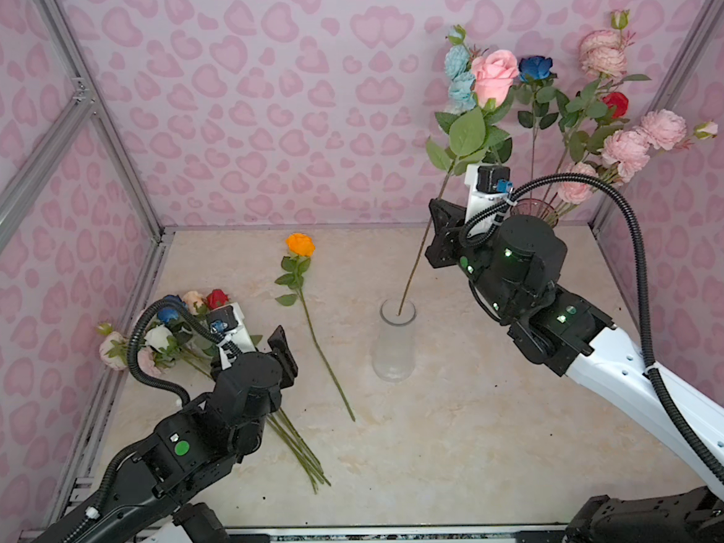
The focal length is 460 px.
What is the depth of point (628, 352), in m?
0.48
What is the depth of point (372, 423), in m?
0.90
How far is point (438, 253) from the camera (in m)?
0.60
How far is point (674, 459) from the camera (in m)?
0.85
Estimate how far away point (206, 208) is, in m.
1.23
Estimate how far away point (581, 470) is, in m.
0.84
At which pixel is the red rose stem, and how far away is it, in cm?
(617, 104), 90.7 cm
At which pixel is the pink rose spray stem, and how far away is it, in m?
(603, 53), 0.832 m
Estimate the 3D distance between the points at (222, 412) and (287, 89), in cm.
71.2
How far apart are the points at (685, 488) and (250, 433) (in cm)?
79.2
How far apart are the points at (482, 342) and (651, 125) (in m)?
0.52
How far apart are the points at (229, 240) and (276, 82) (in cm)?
42.3
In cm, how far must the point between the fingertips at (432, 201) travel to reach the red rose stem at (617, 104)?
51.3
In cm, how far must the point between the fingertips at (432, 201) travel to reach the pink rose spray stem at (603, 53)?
46.7
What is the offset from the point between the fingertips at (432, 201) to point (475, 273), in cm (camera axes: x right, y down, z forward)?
3.6, 10.4, -10.2
